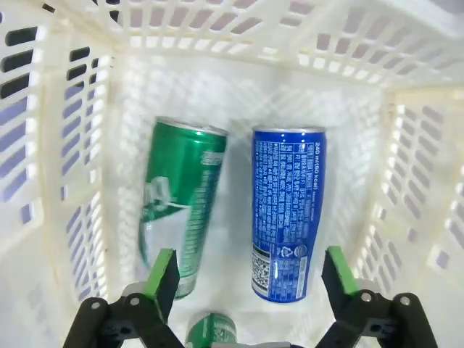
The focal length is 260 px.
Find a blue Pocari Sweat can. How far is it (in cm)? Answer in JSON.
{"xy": [288, 156], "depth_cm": 15.2}
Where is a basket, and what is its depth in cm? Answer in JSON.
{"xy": [367, 70], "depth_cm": 15.3}
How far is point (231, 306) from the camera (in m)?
0.243
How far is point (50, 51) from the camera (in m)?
0.098
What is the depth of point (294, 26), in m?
0.110
